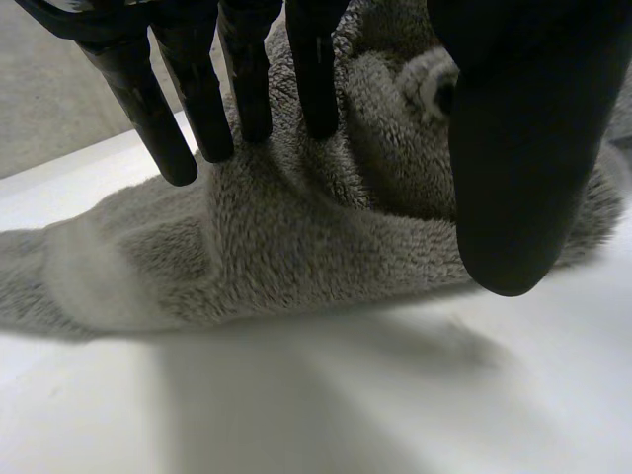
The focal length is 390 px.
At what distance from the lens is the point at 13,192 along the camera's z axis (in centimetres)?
46.3

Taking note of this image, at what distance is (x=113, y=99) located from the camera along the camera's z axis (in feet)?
2.05

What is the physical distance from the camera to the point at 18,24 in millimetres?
531

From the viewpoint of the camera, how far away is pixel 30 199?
40.8 centimetres

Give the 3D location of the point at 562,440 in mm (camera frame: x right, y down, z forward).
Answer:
(105, 86, 164)

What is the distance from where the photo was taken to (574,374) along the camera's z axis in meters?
0.18

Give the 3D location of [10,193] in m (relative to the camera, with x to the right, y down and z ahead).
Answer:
(-0.369, -0.057, 0.462)

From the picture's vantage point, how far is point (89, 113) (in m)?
0.61

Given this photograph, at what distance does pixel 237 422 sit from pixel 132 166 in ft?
1.08

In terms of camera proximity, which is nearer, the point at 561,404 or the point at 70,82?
the point at 561,404

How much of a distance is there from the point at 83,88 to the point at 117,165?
251 millimetres

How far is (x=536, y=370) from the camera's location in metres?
0.19

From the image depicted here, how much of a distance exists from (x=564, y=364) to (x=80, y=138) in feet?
2.27

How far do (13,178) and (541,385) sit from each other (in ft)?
2.22

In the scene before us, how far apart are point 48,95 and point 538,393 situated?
0.70 metres

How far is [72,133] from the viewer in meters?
0.60

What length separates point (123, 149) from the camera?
1.690ft

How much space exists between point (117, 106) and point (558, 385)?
0.69m

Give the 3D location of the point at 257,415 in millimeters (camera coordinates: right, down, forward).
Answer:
(-29, 86, 191)
